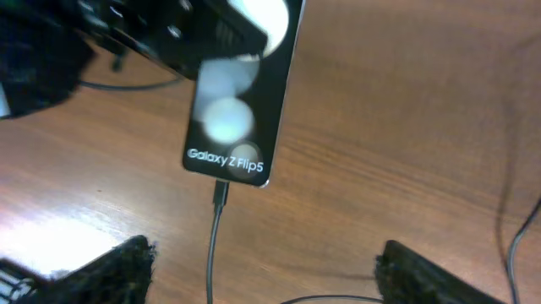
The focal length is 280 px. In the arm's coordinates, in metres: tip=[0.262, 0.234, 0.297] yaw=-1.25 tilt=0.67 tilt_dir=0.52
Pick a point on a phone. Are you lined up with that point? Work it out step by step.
Phone: at (235, 115)
Going straight down, the gripper lands at: (302, 223)
Offset right in the picture ≈ -0.039 m
Offset up in the picture ≈ 0.083 m
Picture right, in the arm's axes = (cos(yaw), sin(yaw)) = (cos(-1.25), sin(-1.25)) = (0.315, -0.949)
Picture up, in the arm's axes = (-sin(yaw), cos(yaw)) = (0.949, 0.315)
Move = offset right · picture right + offset up · picture up = -0.039 · (0.315, -0.949) + 0.083 · (0.949, 0.315) = (0.066, 0.063) m
Goal = tip + move = (0.262, 0.234) + (0.066, 0.063) = (0.328, 0.297) m
Length of the move = √(0.066² + 0.063²) = 0.091 m
Lined up (within 0.02 m)? 0.091 ≥ 0.02, so no
